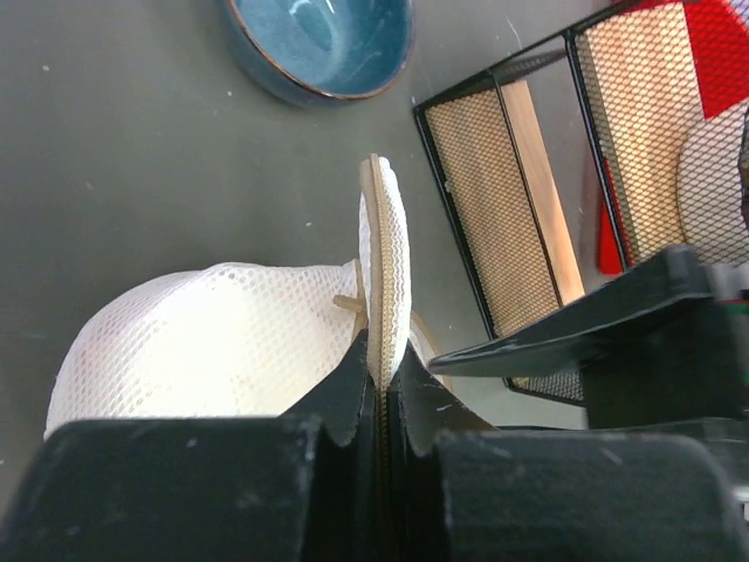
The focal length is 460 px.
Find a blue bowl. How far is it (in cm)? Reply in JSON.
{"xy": [316, 52], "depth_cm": 35.2}
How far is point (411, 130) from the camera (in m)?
0.414
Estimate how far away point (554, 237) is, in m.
0.509
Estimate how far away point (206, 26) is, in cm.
31.2
